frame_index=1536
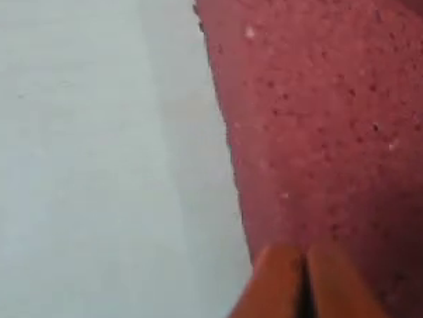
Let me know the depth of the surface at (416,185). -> 17.5 cm
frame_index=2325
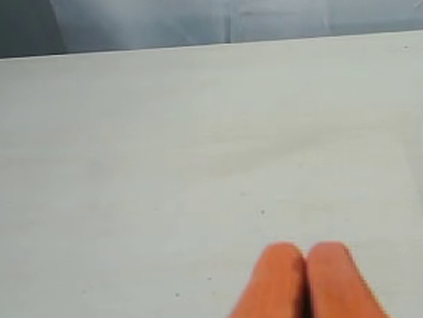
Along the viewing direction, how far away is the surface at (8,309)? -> 41.6 cm
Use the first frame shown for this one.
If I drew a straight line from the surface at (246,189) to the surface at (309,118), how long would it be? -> 3.7 cm
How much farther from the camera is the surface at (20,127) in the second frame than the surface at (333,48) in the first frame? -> 43.5 cm
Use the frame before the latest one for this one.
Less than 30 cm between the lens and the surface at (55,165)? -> yes
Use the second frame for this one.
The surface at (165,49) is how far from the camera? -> 71.1 cm
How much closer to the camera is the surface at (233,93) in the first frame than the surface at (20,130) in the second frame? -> 41.5 cm
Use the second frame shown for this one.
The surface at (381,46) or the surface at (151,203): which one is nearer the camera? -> the surface at (151,203)
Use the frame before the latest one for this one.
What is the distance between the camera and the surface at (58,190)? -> 20.5 cm
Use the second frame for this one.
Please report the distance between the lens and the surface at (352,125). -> 52.9 cm
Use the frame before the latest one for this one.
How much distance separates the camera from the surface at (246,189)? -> 20.0 cm
